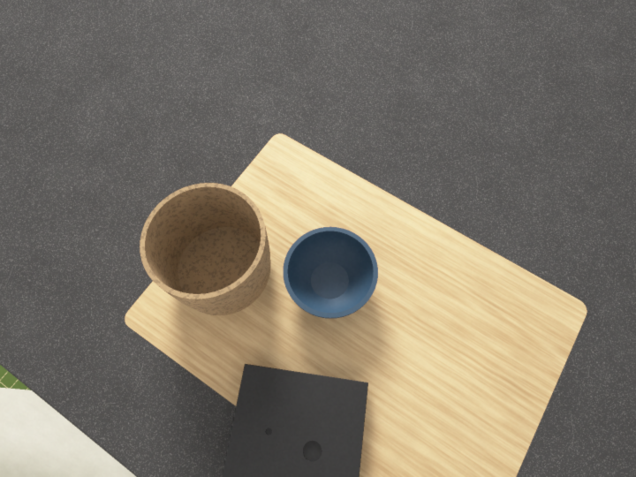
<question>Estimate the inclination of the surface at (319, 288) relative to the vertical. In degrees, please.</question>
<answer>89°.</answer>
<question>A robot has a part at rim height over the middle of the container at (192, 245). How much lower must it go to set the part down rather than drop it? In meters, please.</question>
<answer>0.08 metres.</answer>
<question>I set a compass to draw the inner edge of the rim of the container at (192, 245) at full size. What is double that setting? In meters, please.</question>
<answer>0.10 metres.</answer>
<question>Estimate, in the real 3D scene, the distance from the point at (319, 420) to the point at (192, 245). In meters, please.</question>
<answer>0.23 metres.</answer>
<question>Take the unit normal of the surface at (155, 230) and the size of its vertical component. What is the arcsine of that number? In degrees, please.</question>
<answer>1°.</answer>
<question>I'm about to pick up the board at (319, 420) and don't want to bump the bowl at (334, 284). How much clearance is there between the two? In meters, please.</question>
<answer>0.05 metres.</answer>
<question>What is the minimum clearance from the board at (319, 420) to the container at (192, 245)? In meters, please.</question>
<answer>0.05 metres.</answer>
